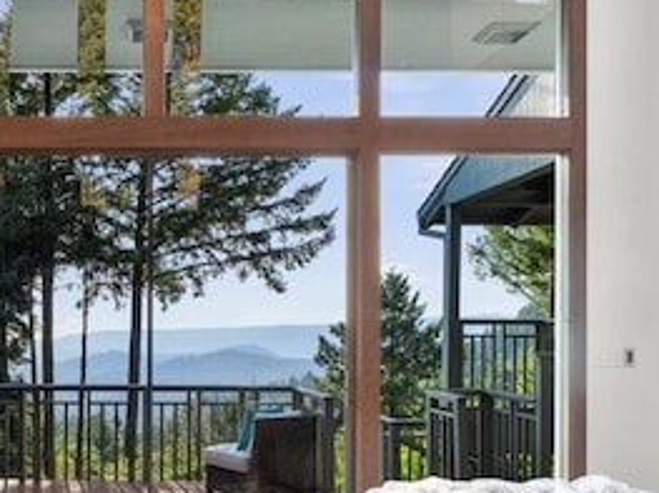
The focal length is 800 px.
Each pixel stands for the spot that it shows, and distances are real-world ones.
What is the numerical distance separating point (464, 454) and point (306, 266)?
151cm

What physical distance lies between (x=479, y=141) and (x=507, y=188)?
1.31 ft

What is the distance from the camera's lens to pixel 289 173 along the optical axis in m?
4.84

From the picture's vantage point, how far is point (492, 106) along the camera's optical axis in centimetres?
503

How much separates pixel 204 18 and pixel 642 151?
2595 millimetres

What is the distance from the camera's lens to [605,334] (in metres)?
4.98

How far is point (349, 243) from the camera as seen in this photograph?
4817 mm

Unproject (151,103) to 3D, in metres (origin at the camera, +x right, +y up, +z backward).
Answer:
(-1.00, 0.80, -4.51)

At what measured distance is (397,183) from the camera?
16.0 ft

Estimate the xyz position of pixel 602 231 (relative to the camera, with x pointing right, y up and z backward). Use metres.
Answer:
(1.48, 0.05, -5.04)

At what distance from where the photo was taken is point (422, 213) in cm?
493

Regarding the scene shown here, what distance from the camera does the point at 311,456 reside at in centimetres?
483

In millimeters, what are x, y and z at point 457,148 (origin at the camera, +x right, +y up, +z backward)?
(673, 528, -4892)

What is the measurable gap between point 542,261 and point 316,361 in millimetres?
1453

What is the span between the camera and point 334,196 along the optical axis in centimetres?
487

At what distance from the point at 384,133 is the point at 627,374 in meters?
1.94

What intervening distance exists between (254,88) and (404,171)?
988 millimetres

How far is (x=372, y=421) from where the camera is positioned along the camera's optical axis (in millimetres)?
4659
